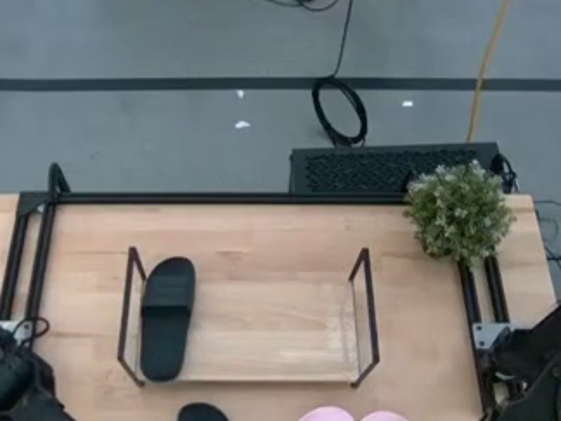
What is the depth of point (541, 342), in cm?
84.1
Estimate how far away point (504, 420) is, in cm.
64.9
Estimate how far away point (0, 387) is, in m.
0.679
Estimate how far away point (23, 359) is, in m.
0.703
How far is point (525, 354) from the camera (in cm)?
87.7
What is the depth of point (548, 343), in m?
0.834
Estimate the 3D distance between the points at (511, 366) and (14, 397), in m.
0.755
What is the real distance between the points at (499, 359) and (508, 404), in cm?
27.7
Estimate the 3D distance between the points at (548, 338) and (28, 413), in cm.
73.4
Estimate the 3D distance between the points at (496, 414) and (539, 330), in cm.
23.3
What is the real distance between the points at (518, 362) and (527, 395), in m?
0.251
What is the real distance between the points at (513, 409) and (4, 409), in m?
0.616
